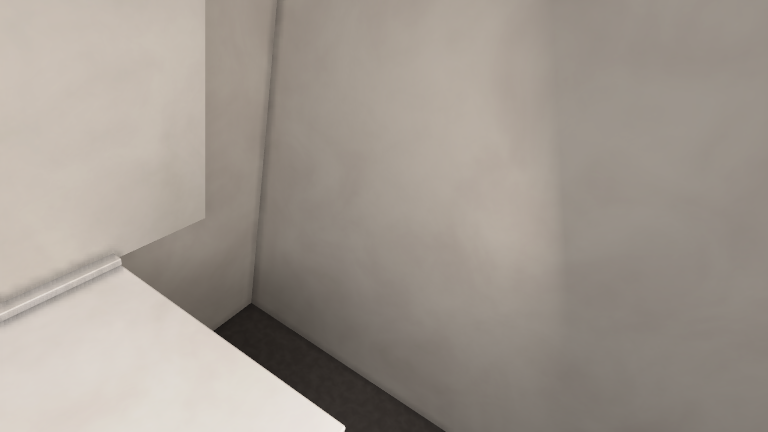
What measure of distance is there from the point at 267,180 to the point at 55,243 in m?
0.93

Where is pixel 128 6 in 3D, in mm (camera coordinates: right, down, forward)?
(-597, -489, 929)

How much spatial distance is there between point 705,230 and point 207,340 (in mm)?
1401

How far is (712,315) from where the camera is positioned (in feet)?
3.90

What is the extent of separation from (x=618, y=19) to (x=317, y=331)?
1844 millimetres

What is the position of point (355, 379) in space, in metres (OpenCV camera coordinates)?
(-0.148, 0.849, 2.065)

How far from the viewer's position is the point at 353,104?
1.50 metres

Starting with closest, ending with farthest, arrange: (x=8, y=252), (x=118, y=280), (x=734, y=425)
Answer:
1. (x=8, y=252)
2. (x=118, y=280)
3. (x=734, y=425)

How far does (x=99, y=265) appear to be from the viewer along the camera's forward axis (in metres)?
1.14

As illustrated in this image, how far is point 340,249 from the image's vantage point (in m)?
1.82

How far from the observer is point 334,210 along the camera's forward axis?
1.74 meters

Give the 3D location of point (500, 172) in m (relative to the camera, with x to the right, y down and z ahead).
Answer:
(0.390, -0.146, 1.331)

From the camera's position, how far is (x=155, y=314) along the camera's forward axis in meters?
1.08

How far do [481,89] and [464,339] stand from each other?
100.9 cm

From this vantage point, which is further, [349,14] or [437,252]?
[437,252]

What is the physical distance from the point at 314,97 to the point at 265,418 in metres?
1.14

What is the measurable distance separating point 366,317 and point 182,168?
3.472 ft

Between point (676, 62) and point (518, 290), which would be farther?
point (518, 290)

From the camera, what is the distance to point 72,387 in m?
0.88

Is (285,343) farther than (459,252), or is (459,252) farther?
(285,343)

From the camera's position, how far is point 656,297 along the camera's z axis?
4.087 feet

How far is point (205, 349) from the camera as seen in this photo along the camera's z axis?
3.376 feet

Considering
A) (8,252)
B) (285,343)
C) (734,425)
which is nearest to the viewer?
(8,252)
